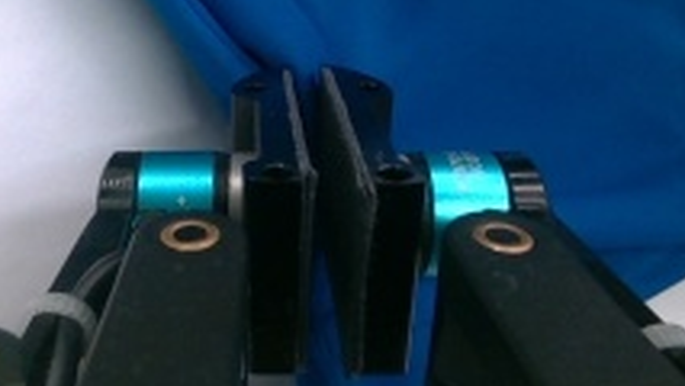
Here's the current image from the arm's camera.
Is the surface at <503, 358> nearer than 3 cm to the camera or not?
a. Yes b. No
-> b
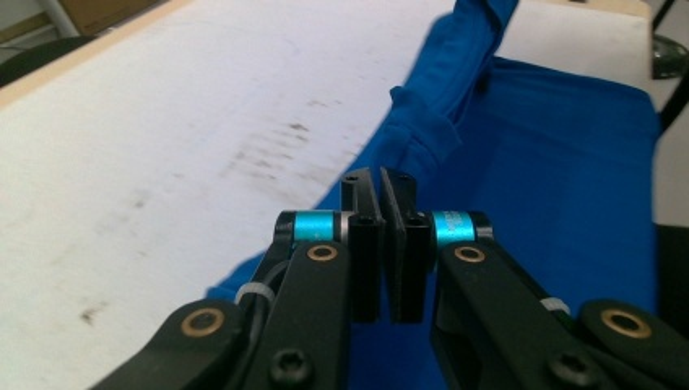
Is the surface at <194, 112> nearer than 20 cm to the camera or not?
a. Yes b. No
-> b
